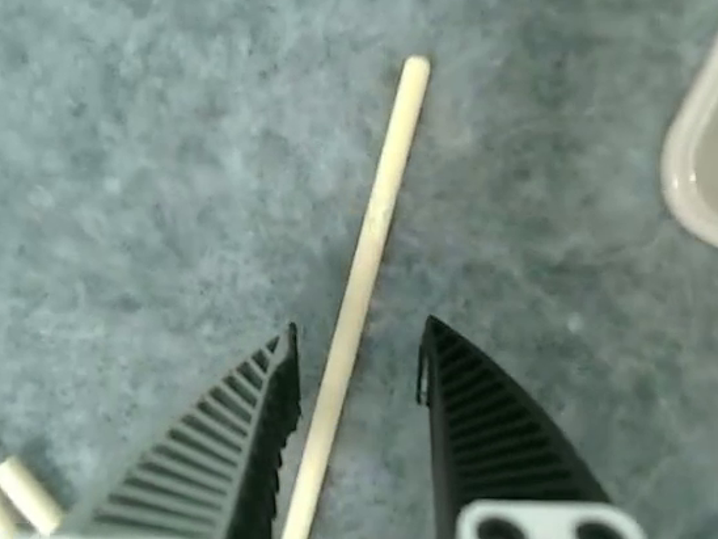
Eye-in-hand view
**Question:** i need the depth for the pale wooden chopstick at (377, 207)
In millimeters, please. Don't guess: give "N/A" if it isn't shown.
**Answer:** 137 mm.

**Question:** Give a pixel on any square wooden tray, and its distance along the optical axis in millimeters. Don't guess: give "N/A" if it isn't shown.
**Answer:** N/A

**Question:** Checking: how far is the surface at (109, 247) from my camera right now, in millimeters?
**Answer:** 138 mm.

